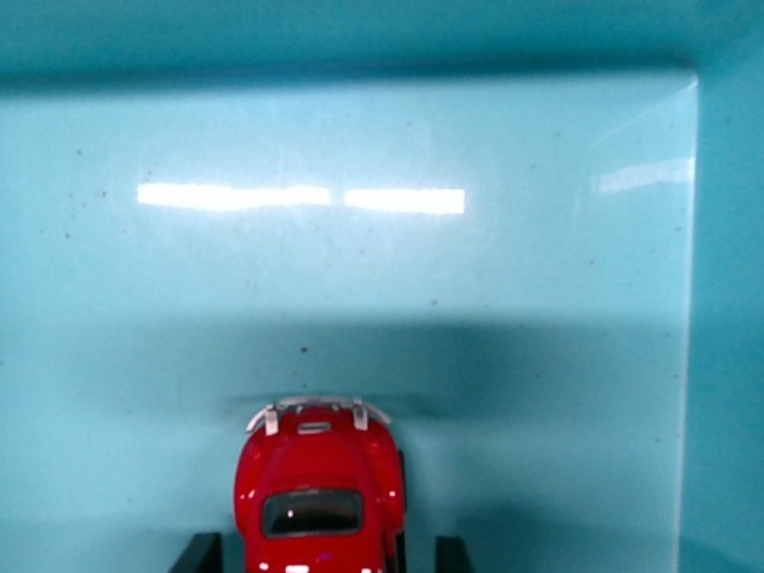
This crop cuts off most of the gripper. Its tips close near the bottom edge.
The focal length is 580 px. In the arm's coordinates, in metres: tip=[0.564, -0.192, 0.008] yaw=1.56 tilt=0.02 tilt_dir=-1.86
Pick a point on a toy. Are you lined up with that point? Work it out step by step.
Toy: pixel (322, 481)
Going straight down, the gripper lands at: (331, 566)
Offset right in the image ≈ 0.001 m
Offset up in the image ≈ 0.033 m
Image right, in the arm's axes = (cos(yaw), sin(yaw)) = (cos(1.56), sin(1.56)) = (0.011, 1.000)
Image up, in the arm's axes = (-sin(yaw), cos(yaw)) = (-1.000, 0.011)
Move = offset right * image right + offset up * image up = 0.001 * (0.011, 1.000) + 0.033 * (-1.000, 0.011) = (-0.033, 0.001) m
Target = tip + move = (0.564, -0.192) + (-0.033, 0.001) = (0.531, -0.191) m
Distance to move = sqrt((-0.033)^2 + 0.001^2) = 0.033 m
Lined up (within 0.02 m)? 0.033 >= 0.02, so no
